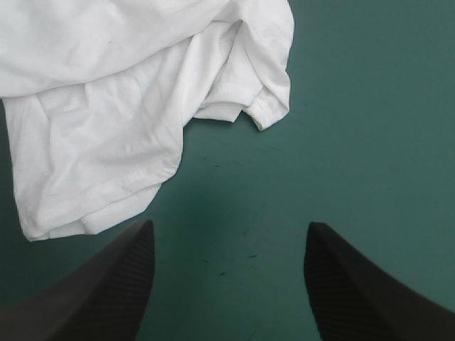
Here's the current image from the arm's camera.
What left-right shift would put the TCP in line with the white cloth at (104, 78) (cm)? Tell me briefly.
Looks like 11.3cm left.
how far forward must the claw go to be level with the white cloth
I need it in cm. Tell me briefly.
Something like 22.2cm.
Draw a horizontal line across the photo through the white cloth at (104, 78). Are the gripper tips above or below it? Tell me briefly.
In the photo, the gripper tips are below the white cloth at (104, 78).
